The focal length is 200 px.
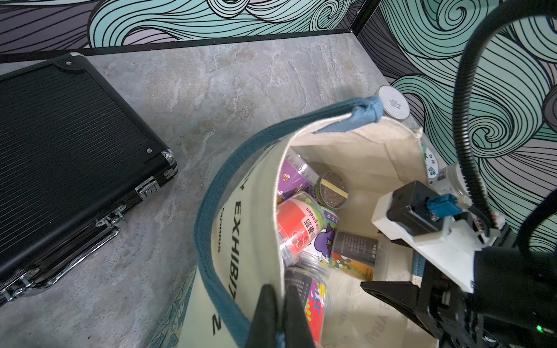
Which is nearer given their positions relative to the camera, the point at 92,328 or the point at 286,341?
the point at 286,341

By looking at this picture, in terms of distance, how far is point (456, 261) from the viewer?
167 mm

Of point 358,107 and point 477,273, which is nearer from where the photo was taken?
point 358,107

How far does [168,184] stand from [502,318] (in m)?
0.401

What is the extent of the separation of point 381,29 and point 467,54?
28.17 inches

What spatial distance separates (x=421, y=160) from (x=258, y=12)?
50.7 cm

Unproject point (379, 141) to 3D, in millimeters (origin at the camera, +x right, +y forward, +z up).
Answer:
(110, 219, 33)

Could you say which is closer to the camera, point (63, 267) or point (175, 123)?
point (63, 267)

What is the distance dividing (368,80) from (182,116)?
1.765ft

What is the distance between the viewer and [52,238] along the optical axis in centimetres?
20.6

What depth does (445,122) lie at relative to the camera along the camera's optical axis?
24.25 inches

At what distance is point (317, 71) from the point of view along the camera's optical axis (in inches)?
21.69

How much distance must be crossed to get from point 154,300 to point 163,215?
0.350ft

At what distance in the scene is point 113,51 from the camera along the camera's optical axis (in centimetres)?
39.1

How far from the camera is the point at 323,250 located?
0.286 meters

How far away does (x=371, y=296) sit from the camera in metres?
0.267

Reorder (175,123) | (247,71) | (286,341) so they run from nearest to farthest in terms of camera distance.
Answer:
(286,341), (175,123), (247,71)

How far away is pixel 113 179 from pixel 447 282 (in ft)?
1.207

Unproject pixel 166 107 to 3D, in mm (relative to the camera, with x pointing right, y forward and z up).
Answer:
(-206, 368, 114)

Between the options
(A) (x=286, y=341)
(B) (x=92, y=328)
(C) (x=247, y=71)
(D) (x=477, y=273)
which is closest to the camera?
(A) (x=286, y=341)

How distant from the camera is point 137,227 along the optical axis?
0.282 meters

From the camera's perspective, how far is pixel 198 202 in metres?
0.323

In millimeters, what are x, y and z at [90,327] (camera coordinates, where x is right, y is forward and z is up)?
(-222, 230, -169)
